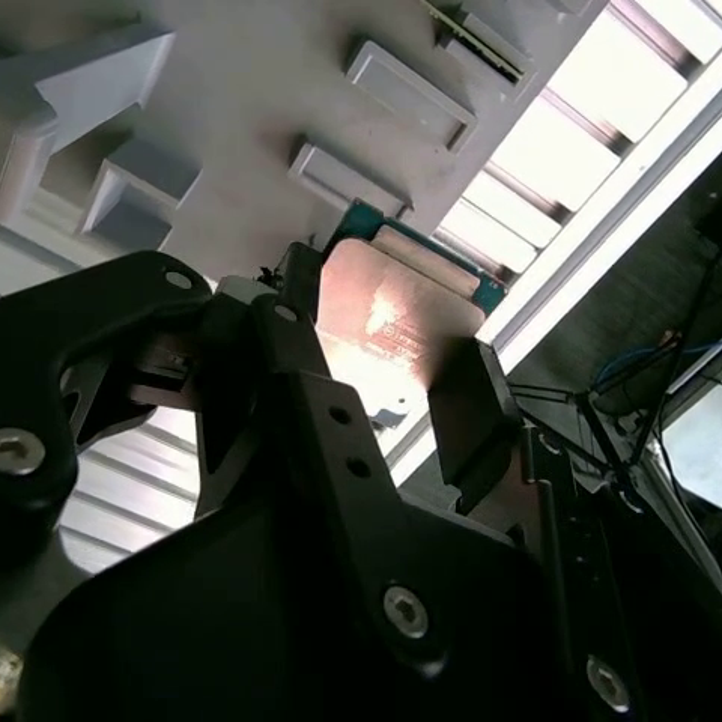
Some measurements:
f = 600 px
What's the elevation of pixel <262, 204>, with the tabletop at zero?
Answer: About 0.0 centimeters
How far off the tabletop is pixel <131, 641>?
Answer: About 24.5 centimeters
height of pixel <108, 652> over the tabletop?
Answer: About 24.7 centimeters
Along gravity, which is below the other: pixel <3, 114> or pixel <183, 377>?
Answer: Pixel <3, 114>
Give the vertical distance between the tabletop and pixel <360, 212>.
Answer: About 14.8 centimeters
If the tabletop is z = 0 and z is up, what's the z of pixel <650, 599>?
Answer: About 22.2 centimeters
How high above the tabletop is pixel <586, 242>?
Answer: About 0.0 centimeters
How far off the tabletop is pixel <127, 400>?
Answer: About 19.4 centimeters
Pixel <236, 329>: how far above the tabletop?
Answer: About 18.0 centimeters
